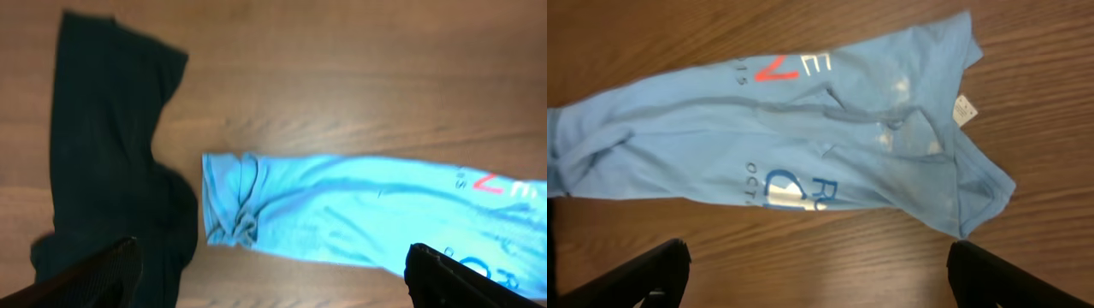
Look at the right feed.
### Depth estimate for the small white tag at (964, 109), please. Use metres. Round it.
0.30

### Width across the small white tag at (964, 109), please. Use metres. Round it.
0.02

